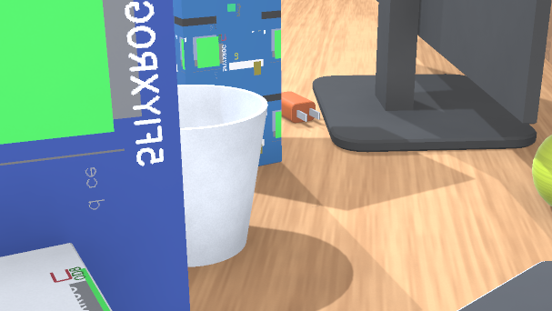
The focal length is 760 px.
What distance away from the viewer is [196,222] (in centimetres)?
40.9

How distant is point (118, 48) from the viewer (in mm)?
272

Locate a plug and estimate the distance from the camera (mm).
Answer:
(297, 107), 671 mm

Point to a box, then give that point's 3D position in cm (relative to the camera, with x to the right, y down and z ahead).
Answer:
(64, 124), at (-7.5, -1.1, 27.4)

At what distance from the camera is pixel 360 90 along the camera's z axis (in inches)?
29.25

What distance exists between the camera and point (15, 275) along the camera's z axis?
25.9 centimetres

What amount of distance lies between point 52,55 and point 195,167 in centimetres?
13.8

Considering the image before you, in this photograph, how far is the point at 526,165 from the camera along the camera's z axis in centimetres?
56.9

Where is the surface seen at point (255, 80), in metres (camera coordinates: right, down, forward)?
(-0.015, -0.054, 0.549)

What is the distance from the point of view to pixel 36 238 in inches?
11.15

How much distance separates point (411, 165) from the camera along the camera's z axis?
573 millimetres

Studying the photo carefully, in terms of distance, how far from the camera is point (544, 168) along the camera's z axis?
1.543 feet

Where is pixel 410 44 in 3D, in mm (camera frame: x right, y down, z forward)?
(116, -96, 656)
